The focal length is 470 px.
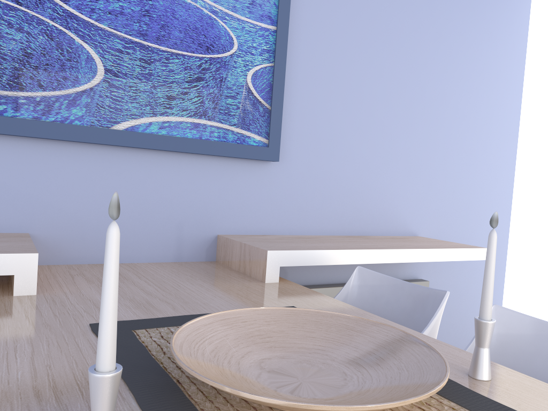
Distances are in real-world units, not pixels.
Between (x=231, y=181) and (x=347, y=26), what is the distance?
1021mm

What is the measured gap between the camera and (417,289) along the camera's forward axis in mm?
1663

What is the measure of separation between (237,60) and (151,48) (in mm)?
378

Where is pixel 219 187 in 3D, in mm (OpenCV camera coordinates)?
(-248, -81, 2144)

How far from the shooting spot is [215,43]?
2010 mm

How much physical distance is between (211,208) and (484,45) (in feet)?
6.85

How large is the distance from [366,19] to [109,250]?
228cm

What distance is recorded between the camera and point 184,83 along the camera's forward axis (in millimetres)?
1957

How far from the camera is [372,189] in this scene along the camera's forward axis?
261cm

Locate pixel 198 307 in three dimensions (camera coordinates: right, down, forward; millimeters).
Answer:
(-219, 294, 1370)

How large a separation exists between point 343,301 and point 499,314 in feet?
2.03

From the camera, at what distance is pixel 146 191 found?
198cm

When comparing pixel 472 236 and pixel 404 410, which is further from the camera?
pixel 472 236

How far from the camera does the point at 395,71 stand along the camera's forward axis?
2.63 m

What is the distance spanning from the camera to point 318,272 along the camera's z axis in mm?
2465

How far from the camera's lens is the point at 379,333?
40.0 inches

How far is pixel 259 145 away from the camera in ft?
7.07

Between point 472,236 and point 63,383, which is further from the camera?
point 472,236

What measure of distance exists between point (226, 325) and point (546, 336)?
0.87 metres

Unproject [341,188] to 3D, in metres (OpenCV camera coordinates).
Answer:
(0.35, -0.09, 2.50)

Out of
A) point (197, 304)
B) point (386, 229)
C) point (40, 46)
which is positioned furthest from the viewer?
point (386, 229)

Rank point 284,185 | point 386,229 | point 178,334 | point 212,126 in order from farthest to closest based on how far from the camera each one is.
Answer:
point 386,229 → point 284,185 → point 212,126 → point 178,334

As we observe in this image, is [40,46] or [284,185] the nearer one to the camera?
[40,46]
